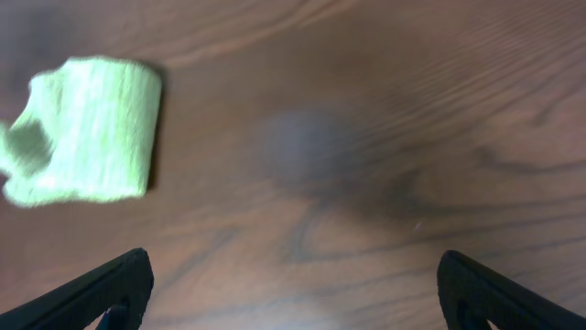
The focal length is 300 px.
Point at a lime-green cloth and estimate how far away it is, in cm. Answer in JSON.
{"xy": [76, 143], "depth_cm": 26.9}
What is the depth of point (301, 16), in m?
0.31
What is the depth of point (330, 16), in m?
0.31
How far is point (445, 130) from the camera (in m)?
0.25
